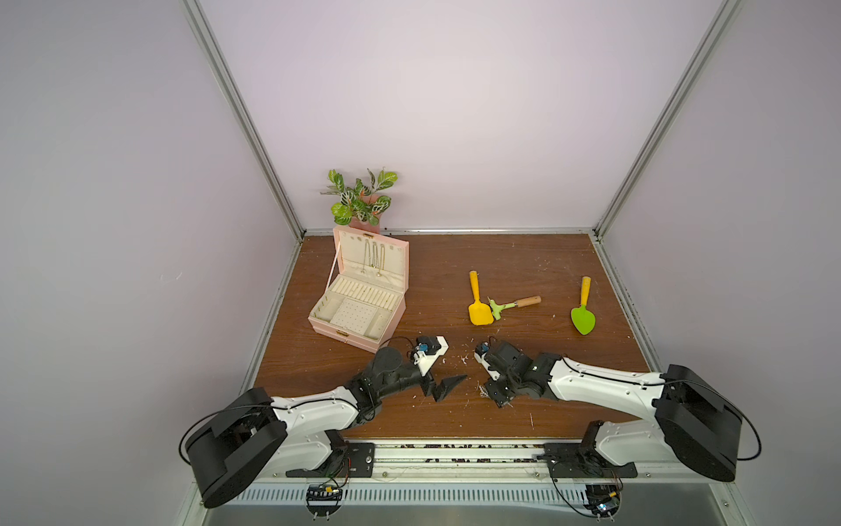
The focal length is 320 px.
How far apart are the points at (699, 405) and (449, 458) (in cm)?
53.1
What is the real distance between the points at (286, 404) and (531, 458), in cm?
59.4
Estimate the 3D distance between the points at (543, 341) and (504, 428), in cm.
28.2
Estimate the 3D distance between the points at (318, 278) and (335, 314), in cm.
23.7
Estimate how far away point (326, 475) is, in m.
0.666
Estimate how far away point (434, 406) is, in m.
0.831
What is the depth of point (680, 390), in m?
0.481
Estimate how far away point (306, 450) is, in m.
0.579
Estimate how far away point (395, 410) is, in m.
0.835
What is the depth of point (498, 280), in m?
1.096
